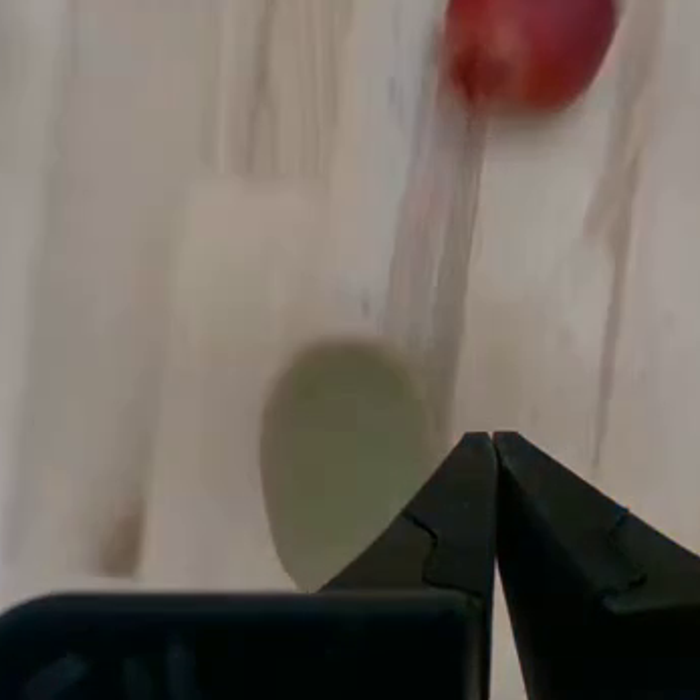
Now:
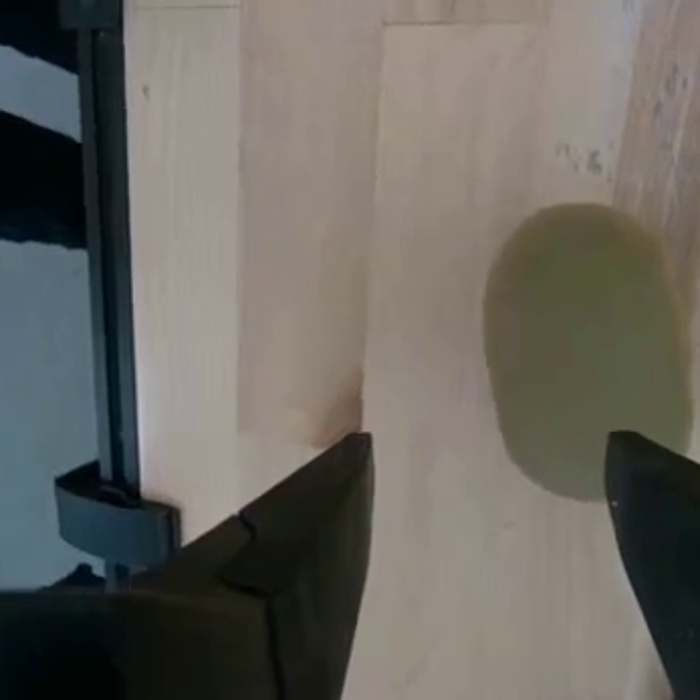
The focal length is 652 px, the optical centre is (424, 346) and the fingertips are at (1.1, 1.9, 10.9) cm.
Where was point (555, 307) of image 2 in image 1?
[324, 426]
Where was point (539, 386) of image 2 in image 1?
[307, 496]
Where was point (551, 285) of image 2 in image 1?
[321, 407]
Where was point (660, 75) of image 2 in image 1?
[418, 240]
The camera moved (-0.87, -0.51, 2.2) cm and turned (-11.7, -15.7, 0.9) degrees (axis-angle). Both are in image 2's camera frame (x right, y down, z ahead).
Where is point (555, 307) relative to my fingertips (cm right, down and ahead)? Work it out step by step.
Match in image 1: (324, 426)
Lens distortion: small
Without the rotation = (324, 426) rotated by (11.7, 15.7, -0.9) degrees = (505, 292)
Shift in x = 505 - 555 = -50 px
Pixels from centre = 505 - 424 = 81 px
Depth = (focal length * move right - pixels from centre * move ahead) / shift = (652 * (-0.87) - 81 * 2.2) / (-50) = (-567.24 - 178.2) / (-50) = -745.44 / (-50) = 14.9 cm
Right of the camera = (x - centre x) * depth / focal length = (555 - 424) * 14.9 / 652 = 3.0 cm
Down from the camera = (y - centre y) * depth / focal length = (307 - 346) * 14.9 / 652 = -0.9 cm
From the fingertips = (right, down, depth) - fingertips = (3.0, -0.9, 14.9) - (1.1, 1.9, 10.9) = (1.9, -2.8, 4.0) cm
If I closed now, would that point be between the fingertips? no
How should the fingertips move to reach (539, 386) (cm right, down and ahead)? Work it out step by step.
Match in image 1: (307, 496)
Lens distortion: small
Without the rotation = (307, 496) rotated by (11.7, 15.7, -0.9) degrees = (490, 359)
Shift in x = 490 - 539 = -49 px
Pixels from centre = 490 - 424 = 66 px
Depth = (focal length * move right - pixels from centre * move ahead) / shift = (652 * (-0.87) - 66 * 2.2) / (-49) = (-567.24 - 145.2) / (-49) = -712.44 / (-49) = 14.5 cm
Right of the camera = (x - centre x) * depth / focal length = (539 - 424) * 14.5 / 652 = 2.6 cm
Down from the camera = (y - centre y) * depth / focal length = (386 - 346) * 14.5 / 652 = 0.9 cm
From the fingertips = (right, down, depth) - fingertips = (2.6, 0.9, 14.5) - (1.1, 1.9, 10.9) = (1.5, -1.0, 3.6) cm
If I closed now, would that point be between the fingertips? no
